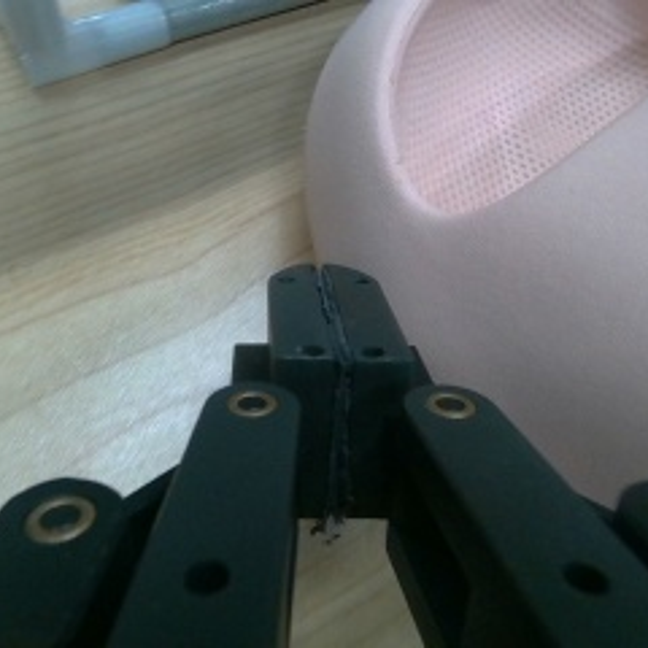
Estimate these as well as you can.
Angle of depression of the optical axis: 64 degrees
